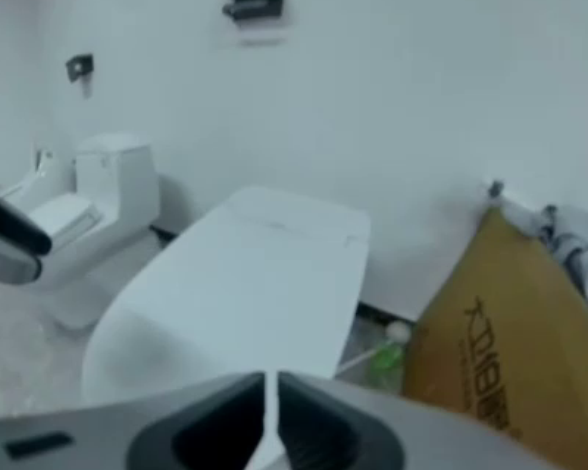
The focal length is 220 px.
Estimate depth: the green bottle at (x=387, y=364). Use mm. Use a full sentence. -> The estimated depth of the green bottle at (x=387, y=364) from the camera is 725 millimetres.
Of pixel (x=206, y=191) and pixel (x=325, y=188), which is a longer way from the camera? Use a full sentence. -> Looking at pixel (x=206, y=191) and pixel (x=325, y=188), the one further back is pixel (x=206, y=191).
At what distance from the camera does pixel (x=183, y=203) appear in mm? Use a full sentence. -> Judging by eye, pixel (x=183, y=203) is 1043 millimetres from the camera.
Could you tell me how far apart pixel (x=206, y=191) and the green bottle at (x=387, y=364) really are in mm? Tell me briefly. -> Straight-line distance, pixel (x=206, y=191) to the green bottle at (x=387, y=364): 1046 millimetres.
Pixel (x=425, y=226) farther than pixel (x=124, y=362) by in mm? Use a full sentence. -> Compared with pixel (x=124, y=362), pixel (x=425, y=226) is farther from the lens by 475 millimetres.
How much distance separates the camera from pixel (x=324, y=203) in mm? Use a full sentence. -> The distance between the lens and pixel (x=324, y=203) is 668 millimetres.
